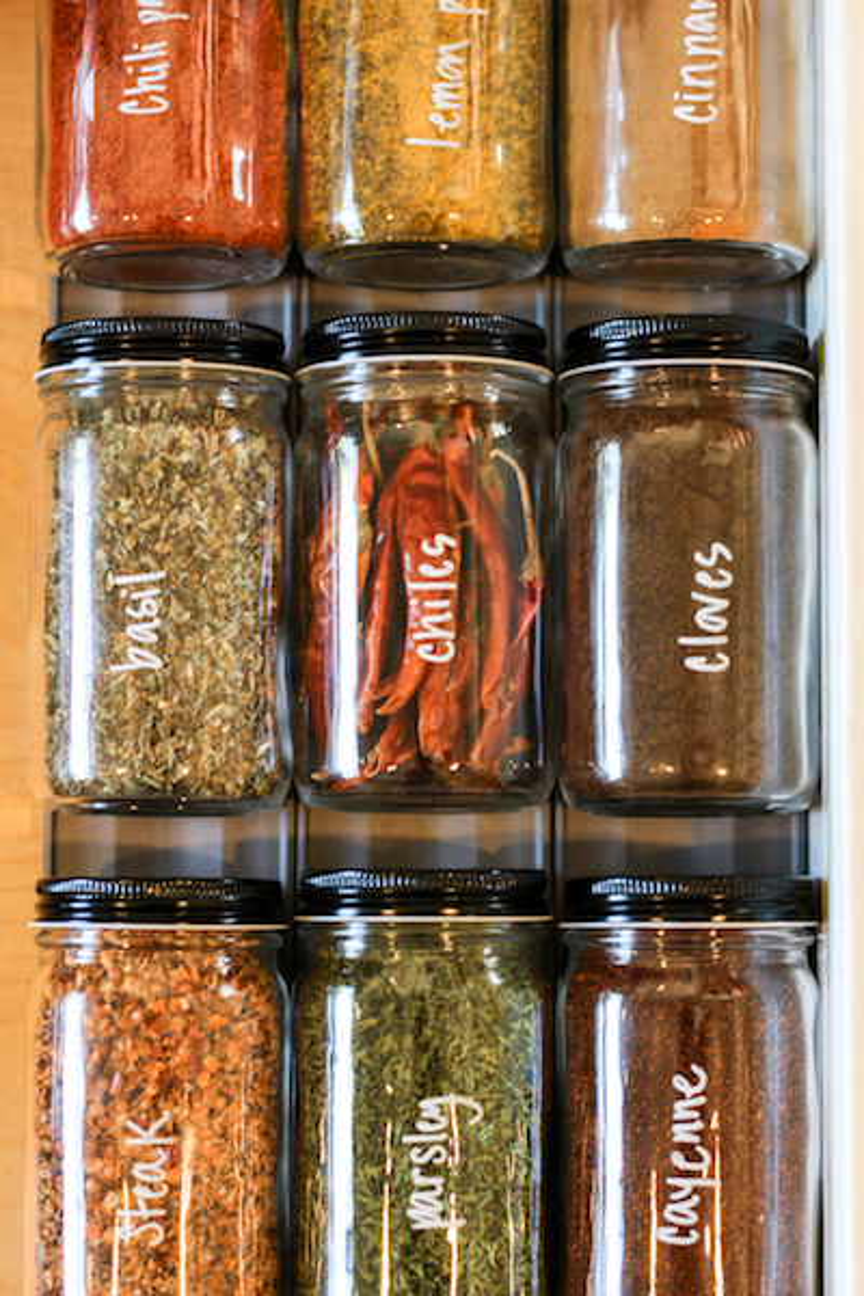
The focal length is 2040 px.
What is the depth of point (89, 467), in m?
0.42
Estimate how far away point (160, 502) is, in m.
0.42
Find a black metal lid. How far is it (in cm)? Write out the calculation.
Position in the image: (692, 899)
Endpoints: (564, 899), (817, 899)
Apparent span = 817 - 564 = 253 px
Physical span ≈ 5.2 cm
Depth = focal length * physical span / apparent span = 2040 * 5.2 / 253 = 41.9 cm
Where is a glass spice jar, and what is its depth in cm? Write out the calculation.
Position in the image: (690, 567)
Endpoints: (685, 316), (690, 813)
Apparent span = sqrt((690 - 685)^2 + (813 - 316)^2) = 497 px
Physical span ≈ 10.3 cm
Depth = focal length * physical span / apparent span = 2040 * 10.3 / 497 = 42.3 cm
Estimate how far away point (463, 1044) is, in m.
0.41
